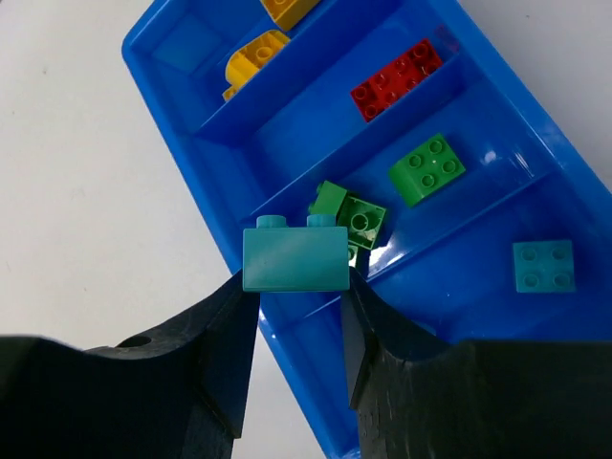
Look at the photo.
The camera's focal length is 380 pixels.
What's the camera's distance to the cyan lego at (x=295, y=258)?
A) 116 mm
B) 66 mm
A
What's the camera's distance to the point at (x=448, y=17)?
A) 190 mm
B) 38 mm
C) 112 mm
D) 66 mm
A
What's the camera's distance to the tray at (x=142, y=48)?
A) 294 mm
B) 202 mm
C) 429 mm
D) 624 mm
A
